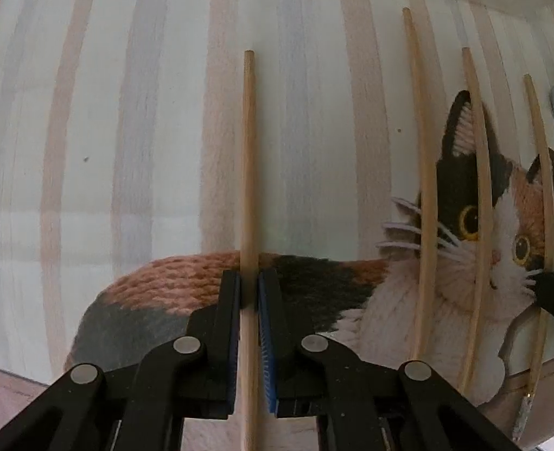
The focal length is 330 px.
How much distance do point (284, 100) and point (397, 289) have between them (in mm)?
92

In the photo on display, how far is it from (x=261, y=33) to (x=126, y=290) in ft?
0.414

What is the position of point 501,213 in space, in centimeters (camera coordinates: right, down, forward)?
(11.1, -0.3, 13.8)

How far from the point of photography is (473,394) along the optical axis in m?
0.138

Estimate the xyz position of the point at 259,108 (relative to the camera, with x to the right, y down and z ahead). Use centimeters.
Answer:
(-0.7, -4.7, 13.1)

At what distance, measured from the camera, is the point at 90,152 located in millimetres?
126

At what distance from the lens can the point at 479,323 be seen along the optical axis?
5.31 inches

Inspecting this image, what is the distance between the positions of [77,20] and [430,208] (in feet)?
0.634

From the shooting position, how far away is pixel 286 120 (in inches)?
5.18

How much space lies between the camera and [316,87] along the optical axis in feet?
0.434

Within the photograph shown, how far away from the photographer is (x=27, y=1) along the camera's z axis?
12.2 cm

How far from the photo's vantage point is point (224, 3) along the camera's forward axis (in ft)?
0.425

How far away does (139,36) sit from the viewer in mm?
127

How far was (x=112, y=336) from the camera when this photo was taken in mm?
127

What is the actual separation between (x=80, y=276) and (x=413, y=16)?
0.203m

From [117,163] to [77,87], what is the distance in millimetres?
45

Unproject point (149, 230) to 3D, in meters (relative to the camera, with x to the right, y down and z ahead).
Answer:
(-0.051, 0.003, 0.128)

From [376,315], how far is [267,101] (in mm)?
100
